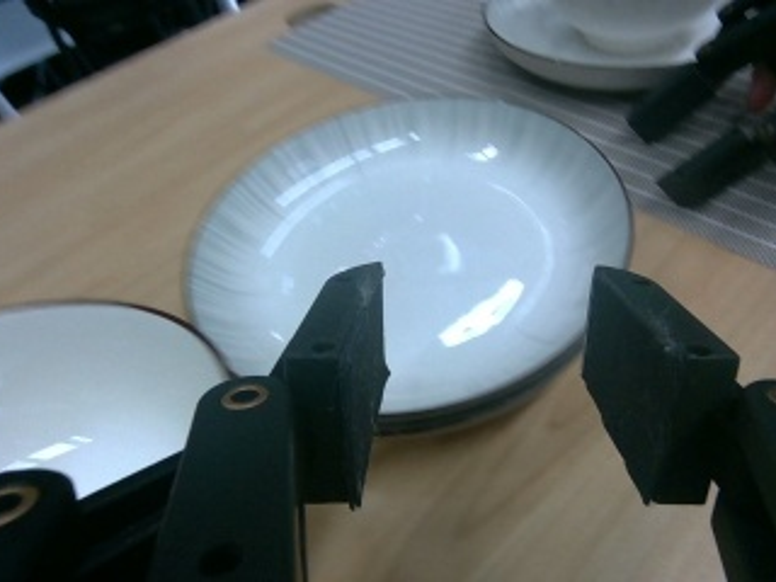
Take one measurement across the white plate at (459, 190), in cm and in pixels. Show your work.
Real size: about 17.2 cm
Opposite edges: (193, 307), (627, 207)
Size in the image = sqrt((627 - 193)^2 + (307 - 207)^2) = 445 px
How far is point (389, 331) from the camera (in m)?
0.216
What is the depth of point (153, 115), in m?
0.384
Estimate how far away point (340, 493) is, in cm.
7.9
